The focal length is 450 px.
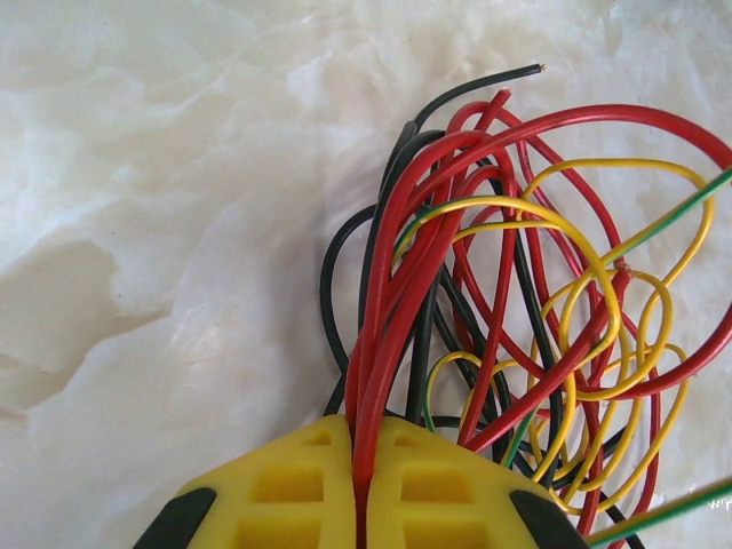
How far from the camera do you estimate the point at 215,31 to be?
0.125 m

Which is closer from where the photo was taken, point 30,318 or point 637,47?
point 30,318

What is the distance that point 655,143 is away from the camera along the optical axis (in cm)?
22.9

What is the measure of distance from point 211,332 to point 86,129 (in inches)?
2.20

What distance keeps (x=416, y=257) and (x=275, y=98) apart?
74 millimetres

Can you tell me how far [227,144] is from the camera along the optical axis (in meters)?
0.121

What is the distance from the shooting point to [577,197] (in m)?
0.189

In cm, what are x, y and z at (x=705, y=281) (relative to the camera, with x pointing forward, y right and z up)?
(22.8, 17.7, -0.2)

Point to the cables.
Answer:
(395, 275)

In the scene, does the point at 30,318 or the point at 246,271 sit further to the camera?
the point at 246,271

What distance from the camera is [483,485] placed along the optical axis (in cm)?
6.6

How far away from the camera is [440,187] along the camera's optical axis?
0.306 ft

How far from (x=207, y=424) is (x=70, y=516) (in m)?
0.031

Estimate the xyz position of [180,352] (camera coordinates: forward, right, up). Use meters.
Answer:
(0.106, -0.042, -0.018)

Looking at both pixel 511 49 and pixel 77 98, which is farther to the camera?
pixel 511 49

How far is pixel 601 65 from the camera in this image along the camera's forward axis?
0.218 meters

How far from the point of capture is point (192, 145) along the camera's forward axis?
4.57 inches

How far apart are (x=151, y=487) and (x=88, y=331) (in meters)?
0.037
